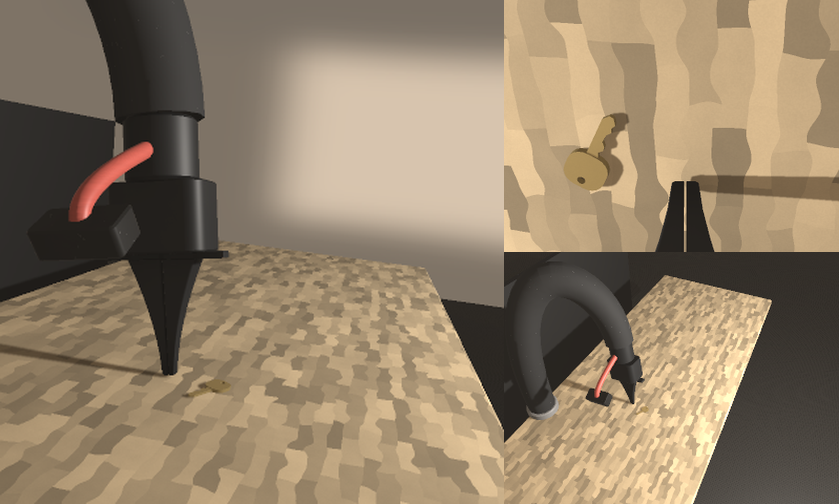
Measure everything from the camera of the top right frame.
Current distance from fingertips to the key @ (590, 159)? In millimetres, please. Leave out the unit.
43
